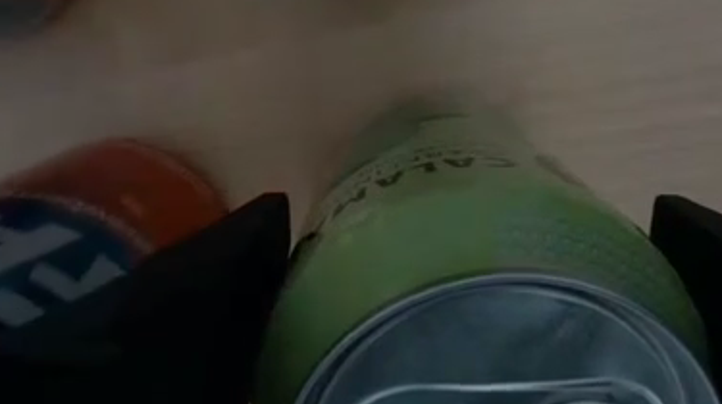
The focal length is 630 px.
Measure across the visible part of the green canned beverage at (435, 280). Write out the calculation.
Actual span ~ 5.1 cm
Opposite edges: (289, 280), (678, 280)
Span in pixels = 678 - 289 = 389 px
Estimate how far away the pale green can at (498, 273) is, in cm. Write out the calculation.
Actual span ~ 5.1 cm
Opposite edges: (287, 284), (667, 265)
Span in pixels = sqrt((667 - 287)**2 + (284 - 265)**2) = 380 px
Distance = focal length * actual span / span in pixels = 630 * 5.1 / 380 = 8.5 cm
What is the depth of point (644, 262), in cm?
7.9
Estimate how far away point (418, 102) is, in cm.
18.8
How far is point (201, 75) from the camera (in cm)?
18.3
